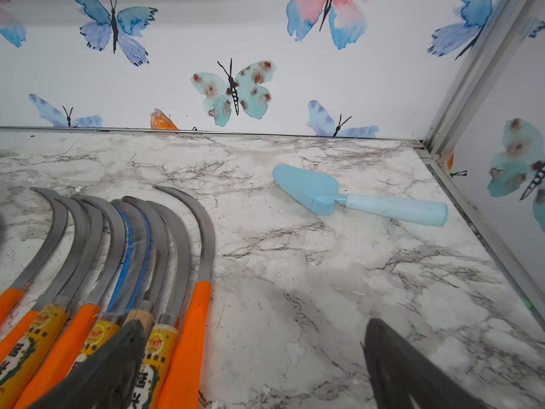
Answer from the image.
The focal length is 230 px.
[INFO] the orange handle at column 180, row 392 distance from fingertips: 10.3 centimetres
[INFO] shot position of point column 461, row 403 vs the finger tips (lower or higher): lower
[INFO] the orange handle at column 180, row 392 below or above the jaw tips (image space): below
